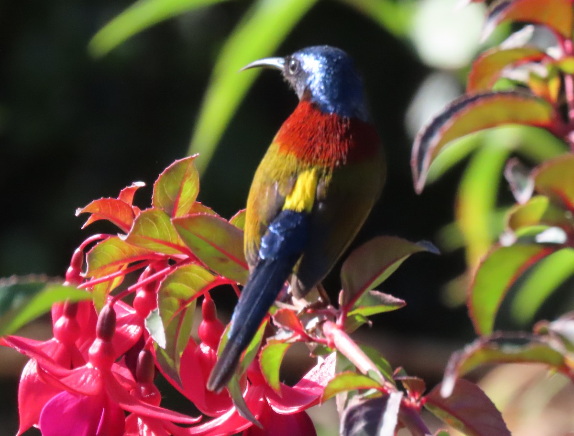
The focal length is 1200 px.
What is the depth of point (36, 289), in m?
0.21
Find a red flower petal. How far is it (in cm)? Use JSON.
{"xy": [140, 405], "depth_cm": 26.9}
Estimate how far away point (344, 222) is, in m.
0.31
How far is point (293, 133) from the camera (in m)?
0.34
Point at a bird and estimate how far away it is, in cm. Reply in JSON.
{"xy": [304, 191], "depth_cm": 31.6}
